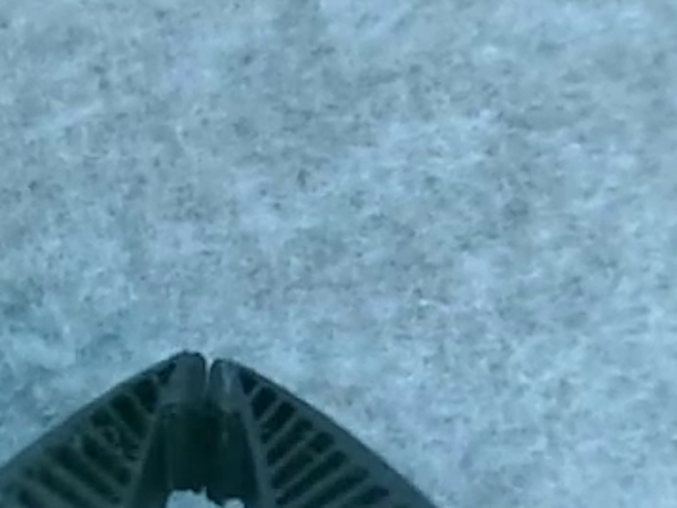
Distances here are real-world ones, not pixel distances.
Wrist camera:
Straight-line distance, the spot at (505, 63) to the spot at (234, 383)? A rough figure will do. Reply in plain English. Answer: Going straight from the spot at (505, 63) to the spot at (234, 383) covers 3 inches.
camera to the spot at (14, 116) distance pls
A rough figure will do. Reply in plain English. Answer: The spot at (14, 116) has a depth from the camera of 6 inches.
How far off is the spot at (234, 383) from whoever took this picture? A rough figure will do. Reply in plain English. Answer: Looking through the camera, the spot at (234, 383) is about 5 inches away.
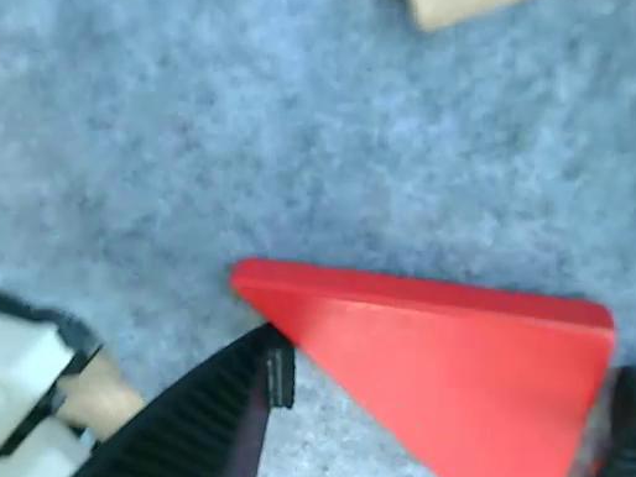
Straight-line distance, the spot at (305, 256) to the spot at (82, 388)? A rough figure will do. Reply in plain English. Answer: Going straight from the spot at (305, 256) to the spot at (82, 388) covers 3 inches.
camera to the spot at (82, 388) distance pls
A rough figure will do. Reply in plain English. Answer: The spot at (82, 388) has a depth from the camera of 6 inches.
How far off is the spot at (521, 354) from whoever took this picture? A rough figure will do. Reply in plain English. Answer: Looking through the camera, the spot at (521, 354) is about 4 inches away.
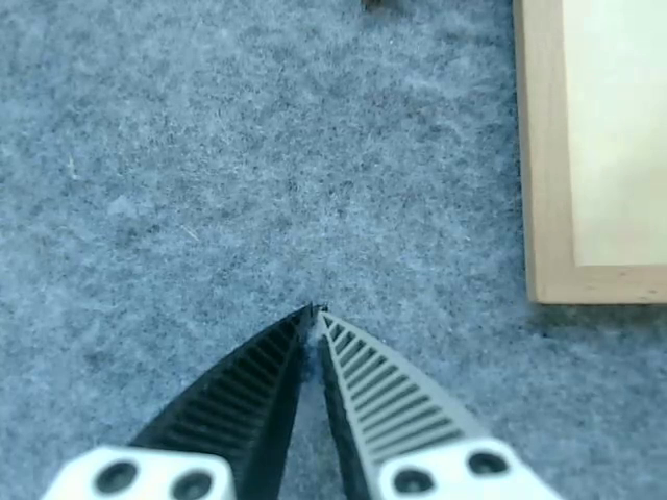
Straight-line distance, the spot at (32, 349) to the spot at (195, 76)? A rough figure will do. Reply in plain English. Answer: Going straight from the spot at (32, 349) to the spot at (195, 76) covers 4 inches.
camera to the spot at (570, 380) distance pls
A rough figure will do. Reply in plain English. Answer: The spot at (570, 380) has a depth from the camera of 5 inches.
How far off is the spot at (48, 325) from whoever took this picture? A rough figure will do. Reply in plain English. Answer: Looking through the camera, the spot at (48, 325) is about 5 inches away.
